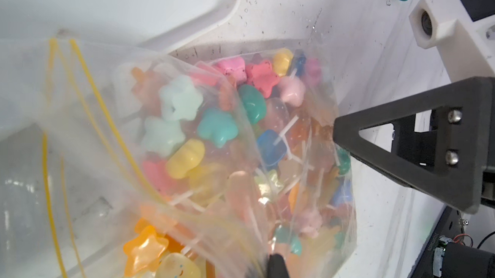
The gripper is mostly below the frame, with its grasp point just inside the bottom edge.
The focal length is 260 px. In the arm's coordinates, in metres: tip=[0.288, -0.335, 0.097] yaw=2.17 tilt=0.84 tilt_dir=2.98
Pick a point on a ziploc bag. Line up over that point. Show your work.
Ziploc bag: at (281, 79)
Where the gripper would land: (192, 225)
Gap right in the image ≈ 0.051 m
Gap up in the image ≈ 0.087 m
Image right, in the arm's axes = (cos(yaw), sin(yaw)) = (cos(2.17), sin(2.17)) = (-0.564, 0.826)
Image up, in the arm's axes = (-sin(yaw), cos(yaw)) = (-0.826, -0.564)
Move = gap right × image right + gap up × image up = 0.051 × (-0.564, 0.826) + 0.087 × (-0.826, -0.564) = (-0.101, -0.007) m
Goal = tip + move = (0.288, -0.335) + (-0.101, -0.007) = (0.187, -0.342) m
Distance to move = √((-0.101)² + (-0.007)²) = 0.101 m
Lined up already (within 0.02 m)? 0.101 ≥ 0.02, so no
